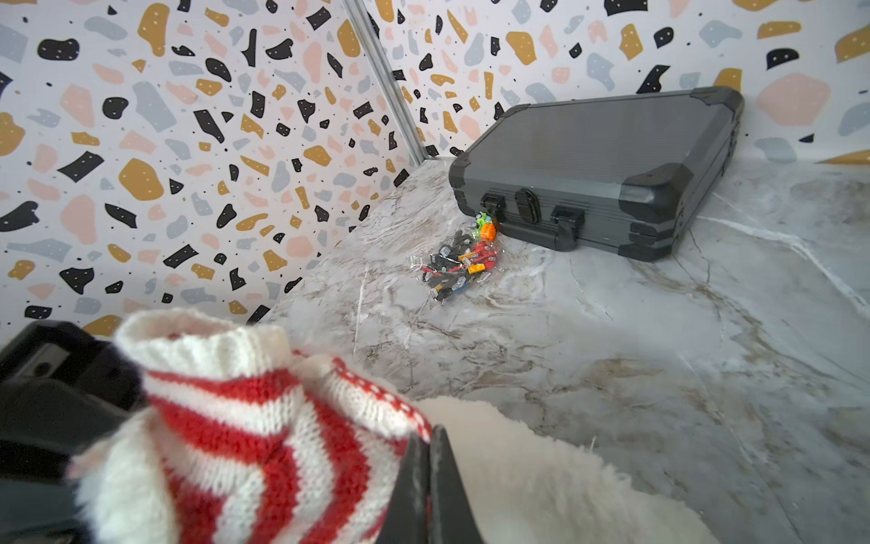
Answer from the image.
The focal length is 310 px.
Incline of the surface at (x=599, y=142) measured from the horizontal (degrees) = 1
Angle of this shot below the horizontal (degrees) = 39
